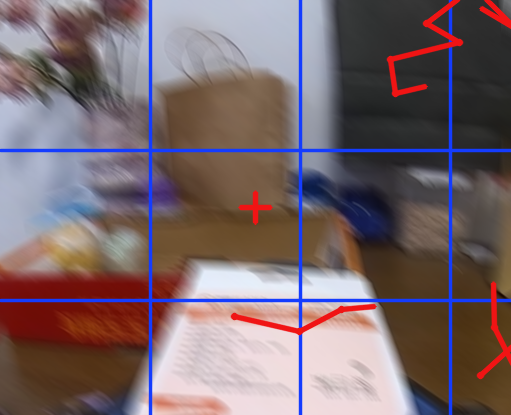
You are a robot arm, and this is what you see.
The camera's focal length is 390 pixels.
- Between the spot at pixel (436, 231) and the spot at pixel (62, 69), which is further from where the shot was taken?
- the spot at pixel (62, 69)
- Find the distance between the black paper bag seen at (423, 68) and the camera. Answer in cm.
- ~47.0 cm
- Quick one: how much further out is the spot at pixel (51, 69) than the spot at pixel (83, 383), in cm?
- ~34.7 cm
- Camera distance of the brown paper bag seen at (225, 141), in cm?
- ~58.6 cm
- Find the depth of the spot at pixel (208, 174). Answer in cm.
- ~60.2 cm
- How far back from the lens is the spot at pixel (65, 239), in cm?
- ~31.7 cm
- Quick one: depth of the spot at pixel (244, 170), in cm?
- ~58.3 cm
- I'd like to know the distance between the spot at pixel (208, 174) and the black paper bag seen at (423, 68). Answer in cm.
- ~35.3 cm
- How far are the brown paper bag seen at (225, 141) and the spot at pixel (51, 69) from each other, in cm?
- ~35.1 cm
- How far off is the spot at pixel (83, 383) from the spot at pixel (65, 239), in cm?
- ~13.0 cm
